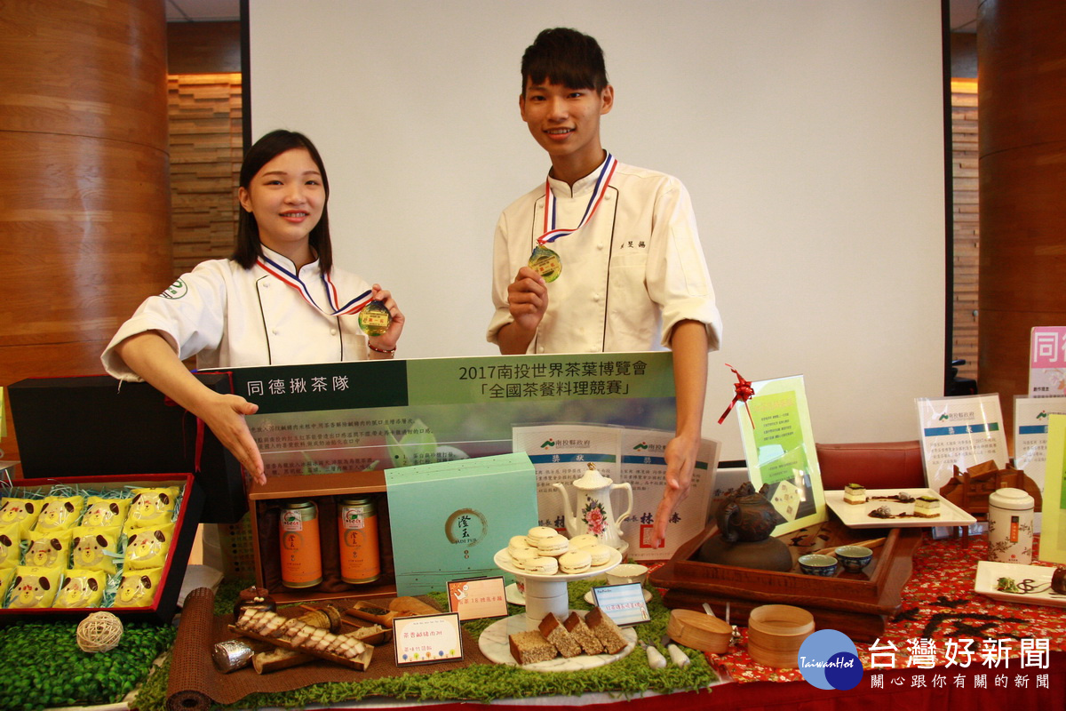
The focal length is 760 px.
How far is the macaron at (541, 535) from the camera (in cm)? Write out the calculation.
Edges: (527, 543), (554, 528)
True span ≈ 4.7 cm
Span in pixels = √((554 − 527)² + (543 − 528)²) = 31 px
Distance from the camera = focal length × true span ÷ span in pixels = 760 × 4.7 ÷ 31 = 115.2 cm
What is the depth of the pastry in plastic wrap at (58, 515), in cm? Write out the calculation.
Edges: (32, 529), (84, 498)
True span ≈ 10.2 cm
Span in pixels = √((84 − 32)² + (529 − 498)²) = 61 px
Distance from the camera = focal length × true span ÷ span in pixels = 760 × 10.2 ÷ 61 = 127.1 cm
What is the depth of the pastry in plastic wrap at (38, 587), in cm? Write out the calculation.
Edges: (11, 587), (59, 587)
True span ≈ 7.7 cm
Span in pixels = 59 − 11 = 48 px
Distance from the camera = focal length × true span ÷ span in pixels = 760 × 7.7 ÷ 48 = 121.9 cm
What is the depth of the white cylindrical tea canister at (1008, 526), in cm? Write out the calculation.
Edges: (1012, 487), (1009, 562)
True span ≈ 13.8 cm
Span in pixels = √((1012 − 1009)² + (562 − 487)²) = 75 px
Distance from the camera = focal length × true span ÷ span in pixels = 760 × 13.8 ÷ 75 = 139.8 cm
